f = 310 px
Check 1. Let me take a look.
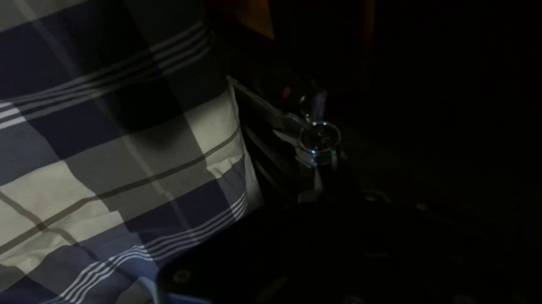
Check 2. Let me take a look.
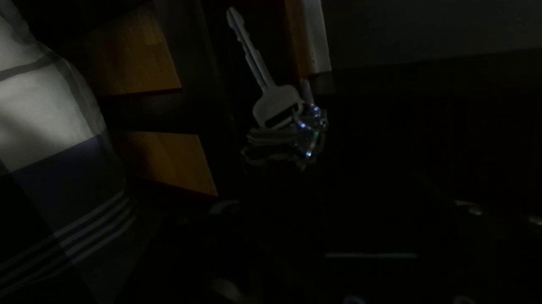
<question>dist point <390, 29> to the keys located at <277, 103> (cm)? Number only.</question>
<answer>137.5</answer>
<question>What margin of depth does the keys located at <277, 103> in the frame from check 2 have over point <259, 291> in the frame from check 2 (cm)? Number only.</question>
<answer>6.2</answer>
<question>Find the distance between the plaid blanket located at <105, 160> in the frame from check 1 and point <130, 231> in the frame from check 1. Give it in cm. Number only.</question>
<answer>14.3</answer>
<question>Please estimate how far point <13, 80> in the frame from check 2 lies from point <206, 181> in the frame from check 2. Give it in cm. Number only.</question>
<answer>17.1</answer>
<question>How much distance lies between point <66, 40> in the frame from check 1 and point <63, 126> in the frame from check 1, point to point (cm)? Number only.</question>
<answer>10.5</answer>
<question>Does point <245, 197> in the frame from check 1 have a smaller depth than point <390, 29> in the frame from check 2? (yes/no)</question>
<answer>yes</answer>
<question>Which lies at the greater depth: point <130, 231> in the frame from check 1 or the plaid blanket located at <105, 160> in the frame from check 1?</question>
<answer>point <130, 231> in the frame from check 1</answer>
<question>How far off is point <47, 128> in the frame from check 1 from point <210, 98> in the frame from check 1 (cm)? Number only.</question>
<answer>18.9</answer>
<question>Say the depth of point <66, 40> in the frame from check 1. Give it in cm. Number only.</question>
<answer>29.9</answer>
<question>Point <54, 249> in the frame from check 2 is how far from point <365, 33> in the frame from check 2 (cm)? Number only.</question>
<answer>144.3</answer>
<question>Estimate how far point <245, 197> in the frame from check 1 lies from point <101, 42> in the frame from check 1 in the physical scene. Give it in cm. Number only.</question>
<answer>35.2</answer>
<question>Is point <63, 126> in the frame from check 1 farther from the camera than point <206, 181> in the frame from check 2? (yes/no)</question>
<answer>yes</answer>
